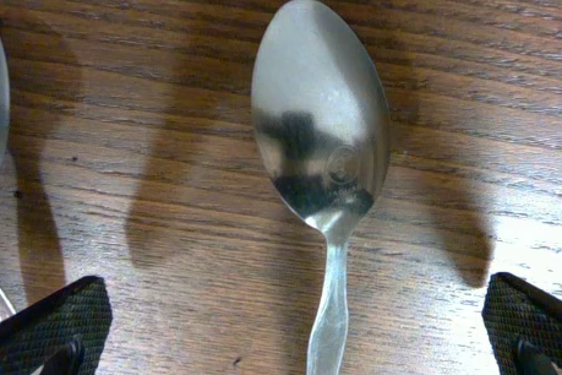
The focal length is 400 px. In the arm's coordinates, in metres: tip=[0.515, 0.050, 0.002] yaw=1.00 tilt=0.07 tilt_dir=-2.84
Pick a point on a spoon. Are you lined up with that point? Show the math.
Spoon: pixel (318, 98)
Where the gripper would land: (298, 273)
Offset right in the picture ≈ 0.005 m
Offset up in the picture ≈ 0.050 m
Picture right, in the arm's axes = (cos(yaw), sin(yaw)) = (cos(1.00), sin(1.00)) = (0.540, 0.841)
Picture up, in the arm's axes = (-sin(yaw), cos(yaw)) = (-0.841, 0.540)
Move = offset right * picture right + offset up * picture up = 0.005 * (0.540, 0.841) + 0.050 * (-0.841, 0.540) = (-0.039, 0.031) m
New position = tip + move = (0.515, 0.050) + (-0.039, 0.031) = (0.476, 0.081) m
Length of the move = sqrt((-0.039)^2 + 0.031^2) = 0.050 m
Lined up (within 0.02 m)? 0.050 >= 0.02, so no
